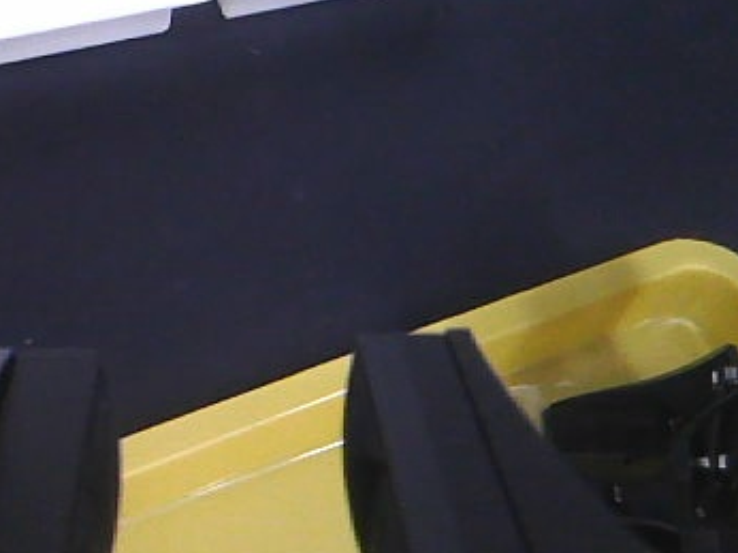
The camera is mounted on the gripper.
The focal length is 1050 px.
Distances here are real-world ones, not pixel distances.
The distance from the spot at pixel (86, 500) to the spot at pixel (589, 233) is 43 cm.
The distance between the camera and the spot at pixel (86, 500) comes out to 10 cm.
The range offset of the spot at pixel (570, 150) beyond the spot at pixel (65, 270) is 8 cm.
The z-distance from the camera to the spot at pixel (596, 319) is 46 cm.
